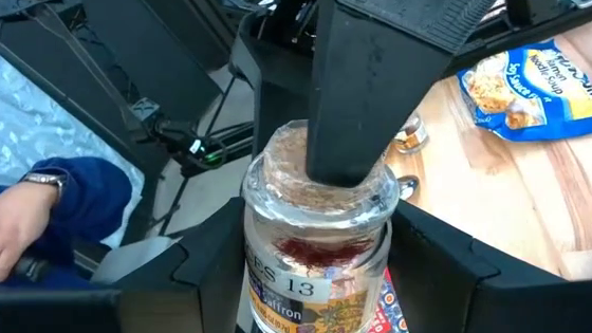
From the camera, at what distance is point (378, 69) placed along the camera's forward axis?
2.70 inches

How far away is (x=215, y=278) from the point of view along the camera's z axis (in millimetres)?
70

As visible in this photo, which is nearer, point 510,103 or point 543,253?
point 543,253

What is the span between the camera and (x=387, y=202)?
0.260ft

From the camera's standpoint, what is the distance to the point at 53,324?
0.036 meters

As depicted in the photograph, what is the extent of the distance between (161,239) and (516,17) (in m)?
0.754

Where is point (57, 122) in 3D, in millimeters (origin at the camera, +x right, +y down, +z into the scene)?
(-1625, -302, 2275)

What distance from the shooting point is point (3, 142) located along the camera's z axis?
1.847 meters

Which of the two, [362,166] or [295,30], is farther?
[295,30]

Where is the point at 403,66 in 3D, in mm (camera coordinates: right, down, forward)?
(22, -20, 69)

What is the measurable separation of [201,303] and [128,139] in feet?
10.021

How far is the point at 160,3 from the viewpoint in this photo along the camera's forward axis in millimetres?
3128

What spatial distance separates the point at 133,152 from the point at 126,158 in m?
0.087

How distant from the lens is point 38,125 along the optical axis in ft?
6.955

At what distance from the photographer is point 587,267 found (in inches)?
10.09

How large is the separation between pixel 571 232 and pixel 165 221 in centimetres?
251.9

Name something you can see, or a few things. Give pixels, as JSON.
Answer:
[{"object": "small glass spice jar", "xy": [316, 238]}]

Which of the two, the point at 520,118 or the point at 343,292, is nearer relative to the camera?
the point at 343,292
